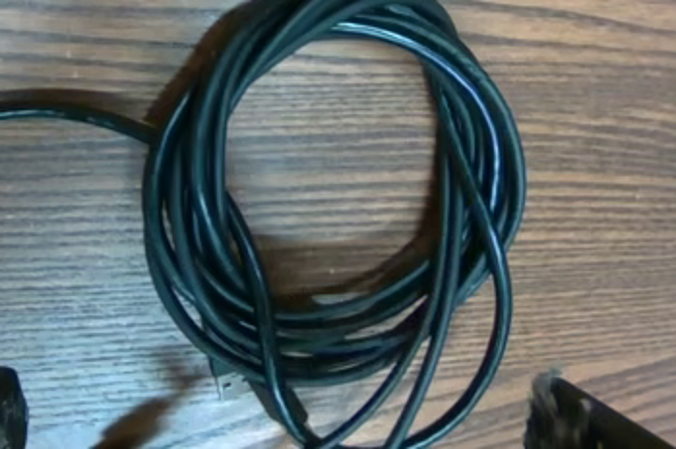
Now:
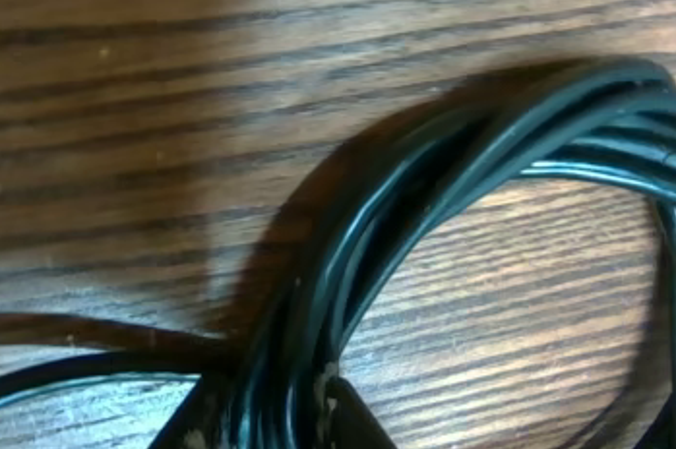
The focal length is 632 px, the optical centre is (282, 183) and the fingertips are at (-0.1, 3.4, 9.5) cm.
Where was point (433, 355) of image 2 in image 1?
[297, 173]
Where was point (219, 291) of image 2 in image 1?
[160, 94]
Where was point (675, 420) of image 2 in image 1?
[439, 238]
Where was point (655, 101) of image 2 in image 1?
[420, 0]
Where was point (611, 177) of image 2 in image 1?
[393, 39]
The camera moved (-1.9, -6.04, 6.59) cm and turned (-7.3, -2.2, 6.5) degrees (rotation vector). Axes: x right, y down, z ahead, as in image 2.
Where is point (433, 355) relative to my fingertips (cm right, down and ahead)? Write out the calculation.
Match in image 1: (297, 173)
Lens distortion: small
Without the rotation = (297, 173) rotated by (7.3, 2.2, -6.5) degrees = (316, 89)
Disparity in y = 89 - 355 = -266 px
Pixels from centre = 89 - 183 = -94 px
Depth = (focal length * move down - pixels from centre * move ahead) / disparity = (632 * (-6.04) - (-94) * 6.59) / (-266) = (-3817.28 - (-619.46)) / (-266) = -3197.82 / (-266) = 12.0 cm
Right of the camera = (x - centre x) * depth / focal length = (433 - 282) * 12.0 / 632 = 2.9 cm
Down from the camera = (y - centre y) * depth / focal length = (355 - 183) * 12.0 / 632 = 3.3 cm
From the fingertips = (right, down, depth) - fingertips = (2.9, 3.3, 12.0) - (-0.1, 3.4, 9.5) = (3.0, -0.1, 2.5) cm
Would the fingertips close on that exact spot? no
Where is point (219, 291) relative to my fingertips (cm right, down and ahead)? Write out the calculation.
Match in image 1: (160, 94)
Lens distortion: small
Without the rotation = (160, 94) rotated by (7.3, 2.2, -6.5) degrees = (168, 24)
Disparity in y = 24 - 291 = -267 px
Pixels from centre = 24 - 183 = -159 px
Depth = (focal length * move down - pixels from centre * move ahead) / disparity = (632 * (-6.04) - (-159) * 6.59) / (-267) = (-3817.28 - (-1047.81)) / (-267) = -2769.47 / (-267) = 10.4 cm
Right of the camera = (x - centre x) * depth / focal length = (219 - 282) * 10.4 / 632 = -1.0 cm
Down from the camera = (y - centre y) * depth / focal length = (291 - 183) * 10.4 / 632 = 1.8 cm
From the fingertips = (right, down, depth) - fingertips = (-1.0, 1.8, 10.4) - (-0.1, 3.4, 9.5) = (-0.9, -1.6, 0.9) cm
Would the fingertips close on that exact spot? maybe
